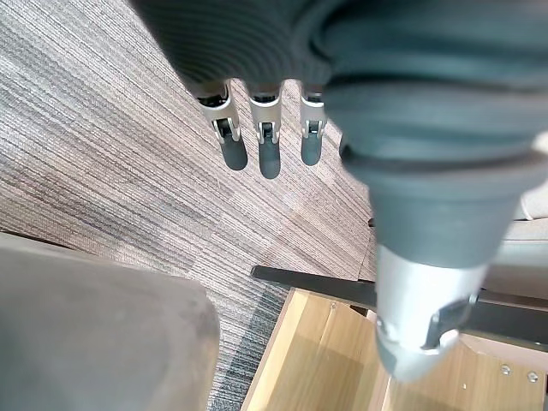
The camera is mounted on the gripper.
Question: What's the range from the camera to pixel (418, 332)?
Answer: 6.2 centimetres.

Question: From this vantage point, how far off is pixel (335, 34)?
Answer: 4.6 centimetres.

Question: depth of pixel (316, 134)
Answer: 15.6 centimetres.

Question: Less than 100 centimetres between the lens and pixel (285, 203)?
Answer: Yes.

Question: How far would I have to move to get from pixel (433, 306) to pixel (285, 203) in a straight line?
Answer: 46.5 centimetres.

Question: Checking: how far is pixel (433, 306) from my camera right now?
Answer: 5.8 centimetres.

